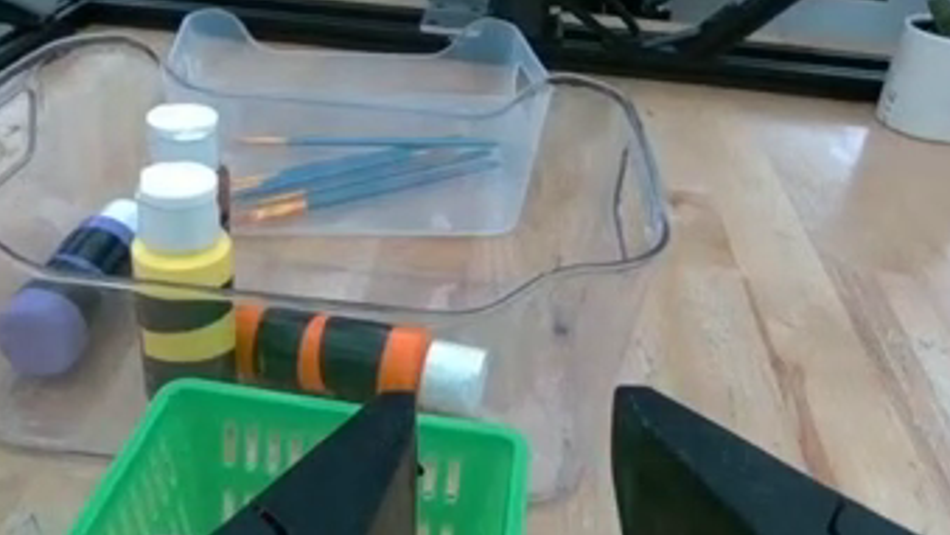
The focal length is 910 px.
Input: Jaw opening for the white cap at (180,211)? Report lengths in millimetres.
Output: Around 24 mm.
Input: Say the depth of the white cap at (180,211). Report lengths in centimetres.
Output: Around 30 cm.
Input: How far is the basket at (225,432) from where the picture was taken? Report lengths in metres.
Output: Around 0.28 m.
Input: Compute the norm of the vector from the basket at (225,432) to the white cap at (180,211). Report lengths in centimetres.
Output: Around 7 cm.
